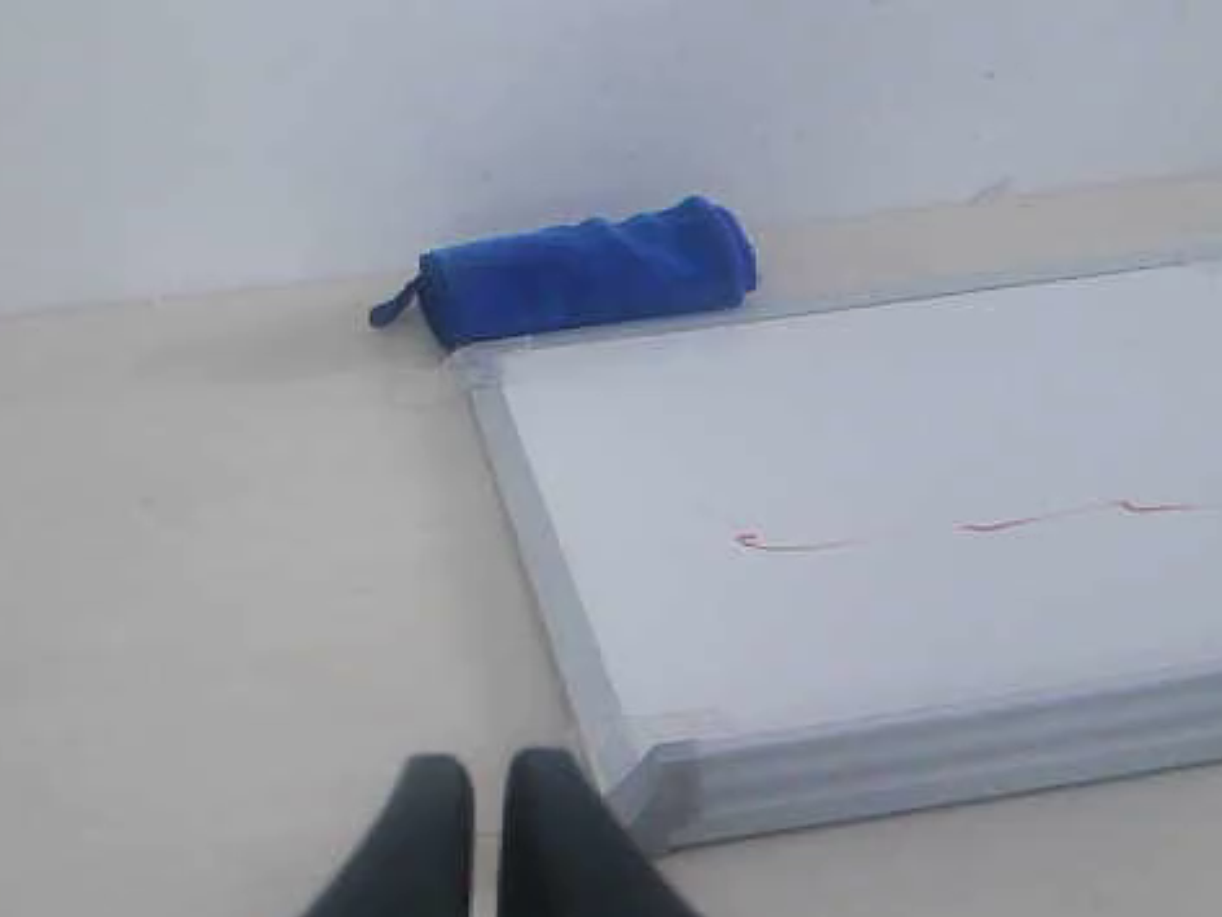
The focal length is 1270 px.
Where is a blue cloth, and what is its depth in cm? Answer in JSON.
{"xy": [679, 260], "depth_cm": 58.1}
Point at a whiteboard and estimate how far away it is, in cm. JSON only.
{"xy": [930, 511], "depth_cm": 45.6}
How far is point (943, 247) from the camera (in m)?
0.644
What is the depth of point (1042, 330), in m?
0.559
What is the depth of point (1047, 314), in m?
0.572
